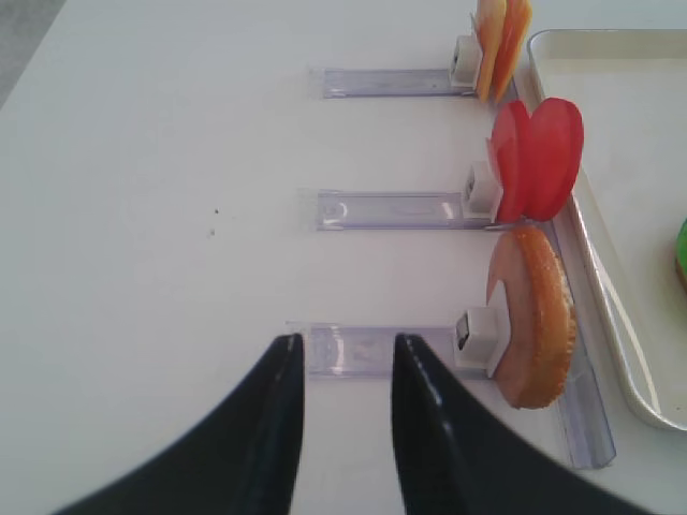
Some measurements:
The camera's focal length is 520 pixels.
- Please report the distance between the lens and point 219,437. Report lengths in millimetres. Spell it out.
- seventy-six millimetres
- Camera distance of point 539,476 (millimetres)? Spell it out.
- sixty-six millimetres
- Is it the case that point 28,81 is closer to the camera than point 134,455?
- nope
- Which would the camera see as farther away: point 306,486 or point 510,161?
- point 510,161
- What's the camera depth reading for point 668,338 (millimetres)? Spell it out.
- three hundred thirty-three millimetres
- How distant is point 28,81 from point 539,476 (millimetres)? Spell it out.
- five hundred sixty-seven millimetres
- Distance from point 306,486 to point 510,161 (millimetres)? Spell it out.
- two hundred twenty-nine millimetres
